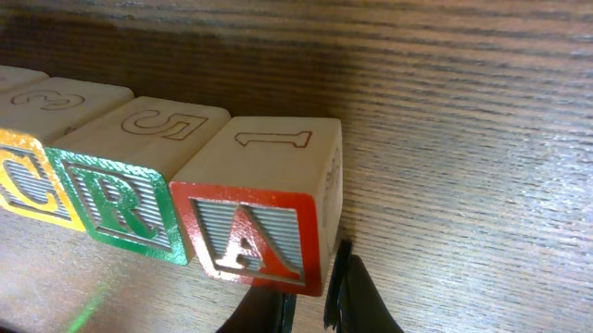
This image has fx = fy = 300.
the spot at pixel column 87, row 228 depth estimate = 3 in
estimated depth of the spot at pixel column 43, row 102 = 3 in
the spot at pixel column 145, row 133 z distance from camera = 3 in
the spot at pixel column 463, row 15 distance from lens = 2 in
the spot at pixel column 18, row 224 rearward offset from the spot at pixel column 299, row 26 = 4 in
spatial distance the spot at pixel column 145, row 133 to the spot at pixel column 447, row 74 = 3 in
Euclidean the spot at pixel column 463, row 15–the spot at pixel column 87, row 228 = 4 in
